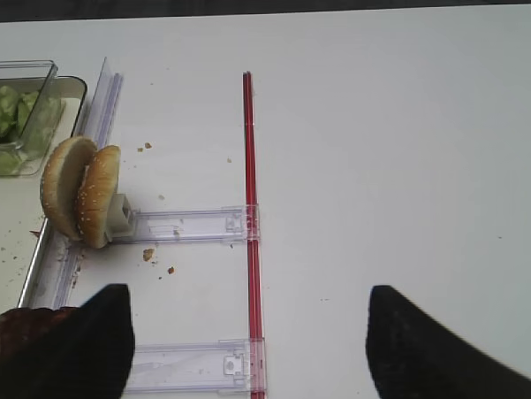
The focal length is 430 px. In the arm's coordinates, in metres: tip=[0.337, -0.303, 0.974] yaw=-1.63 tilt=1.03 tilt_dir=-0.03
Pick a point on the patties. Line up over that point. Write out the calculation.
Patties: pixel (18, 332)
Where the gripper would land: below the image
Error right in the image ≈ -0.162 m
Error up in the image ≈ 0.060 m
Image right, in the arm's axes = (cos(yaw), sin(yaw)) = (cos(-1.63), sin(-1.63)) = (-0.059, -0.998)
Image up, in the arm's axes = (-sin(yaw), cos(yaw)) = (0.998, -0.059)
Move = error right · image right + error up · image up = -0.162 · (-0.059, -0.998) + 0.060 · (0.998, -0.059) = (0.069, 0.158) m
Target = tip + move = (0.337, -0.303) + (0.069, 0.158) = (0.406, -0.145) m
Distance to move = √(0.069² + 0.158²) = 0.172 m
Lined up before moving (within 0.02 m)? 0.172 ≥ 0.02, so no
